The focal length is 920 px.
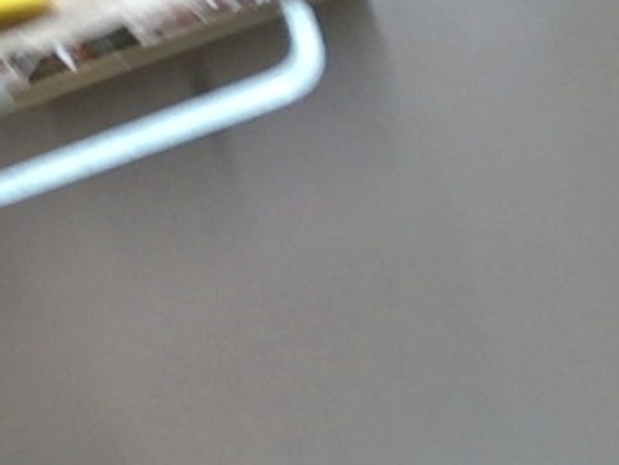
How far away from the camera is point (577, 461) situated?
1.707ft

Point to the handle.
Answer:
(103, 138)

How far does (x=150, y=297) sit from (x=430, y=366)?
151mm

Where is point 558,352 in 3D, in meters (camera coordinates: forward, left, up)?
(0.513, -0.126, -0.061)

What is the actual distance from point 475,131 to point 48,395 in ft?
0.857

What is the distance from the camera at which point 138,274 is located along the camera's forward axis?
47.4 cm

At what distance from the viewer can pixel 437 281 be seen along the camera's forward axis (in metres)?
0.499

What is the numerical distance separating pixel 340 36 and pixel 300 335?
0.513 feet

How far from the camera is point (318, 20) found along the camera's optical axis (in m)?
0.476

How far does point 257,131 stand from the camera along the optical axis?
0.476 meters

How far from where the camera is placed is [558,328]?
51.1cm

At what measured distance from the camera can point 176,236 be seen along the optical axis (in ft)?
1.559

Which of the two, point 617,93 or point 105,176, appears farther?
point 617,93

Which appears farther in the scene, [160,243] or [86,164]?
[160,243]

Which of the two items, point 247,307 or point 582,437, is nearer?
point 247,307

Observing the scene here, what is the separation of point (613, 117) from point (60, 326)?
1.005 ft

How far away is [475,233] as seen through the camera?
1.639 feet

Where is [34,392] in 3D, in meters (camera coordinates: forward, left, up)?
(0.472, 0.145, -0.085)
